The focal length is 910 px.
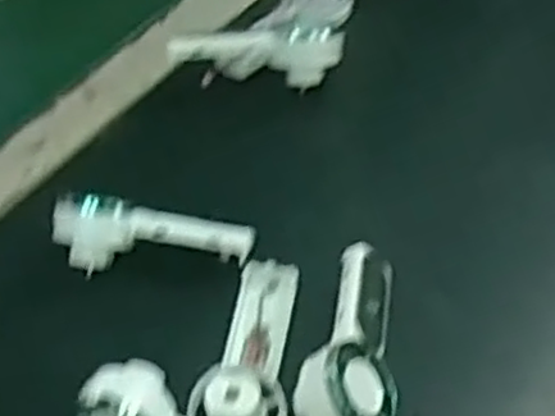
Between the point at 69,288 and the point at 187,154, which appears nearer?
the point at 69,288

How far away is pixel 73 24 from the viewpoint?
770 mm

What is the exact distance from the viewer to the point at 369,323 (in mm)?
389

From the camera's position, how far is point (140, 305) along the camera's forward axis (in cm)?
43.6

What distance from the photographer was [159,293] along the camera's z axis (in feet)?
1.449

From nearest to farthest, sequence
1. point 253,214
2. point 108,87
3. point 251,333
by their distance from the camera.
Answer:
point 251,333 → point 253,214 → point 108,87

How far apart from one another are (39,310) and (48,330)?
10 mm

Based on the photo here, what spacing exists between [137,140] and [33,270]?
9.8cm

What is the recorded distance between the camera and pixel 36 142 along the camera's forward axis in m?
0.494

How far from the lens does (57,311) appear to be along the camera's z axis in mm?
416

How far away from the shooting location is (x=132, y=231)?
41.7 centimetres

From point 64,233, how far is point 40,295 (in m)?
0.031

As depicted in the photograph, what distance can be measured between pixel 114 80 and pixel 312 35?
12.0 cm

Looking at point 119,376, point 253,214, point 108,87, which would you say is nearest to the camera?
point 119,376

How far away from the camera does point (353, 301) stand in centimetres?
38.3

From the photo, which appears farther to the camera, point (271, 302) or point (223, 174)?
point (223, 174)

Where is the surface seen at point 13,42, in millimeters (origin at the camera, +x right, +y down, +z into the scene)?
(-220, -137, 761)

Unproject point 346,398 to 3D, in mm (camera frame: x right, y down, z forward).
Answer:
(26, 73, 346)

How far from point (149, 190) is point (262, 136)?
0.227ft

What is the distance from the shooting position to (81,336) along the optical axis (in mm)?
417

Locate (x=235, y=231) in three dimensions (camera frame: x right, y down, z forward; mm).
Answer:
(-19, 11, 420)

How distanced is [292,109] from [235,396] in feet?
0.638
